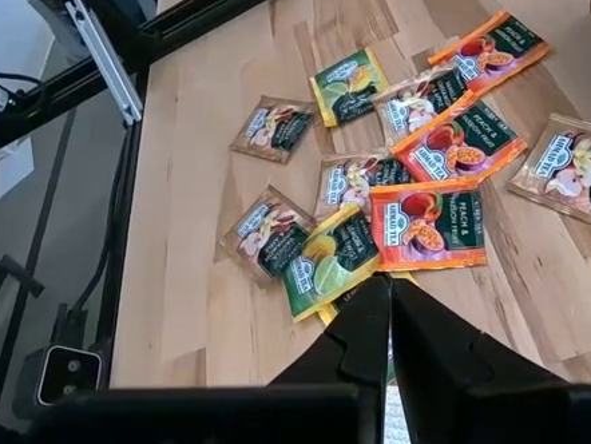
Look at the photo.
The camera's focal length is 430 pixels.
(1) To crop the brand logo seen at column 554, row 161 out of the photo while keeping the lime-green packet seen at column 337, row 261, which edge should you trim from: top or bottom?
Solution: Top
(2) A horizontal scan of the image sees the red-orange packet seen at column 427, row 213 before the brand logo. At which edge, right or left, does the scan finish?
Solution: Right
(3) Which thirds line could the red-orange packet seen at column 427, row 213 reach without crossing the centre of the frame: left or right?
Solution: Right
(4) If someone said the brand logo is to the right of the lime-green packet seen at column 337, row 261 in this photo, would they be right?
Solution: Yes
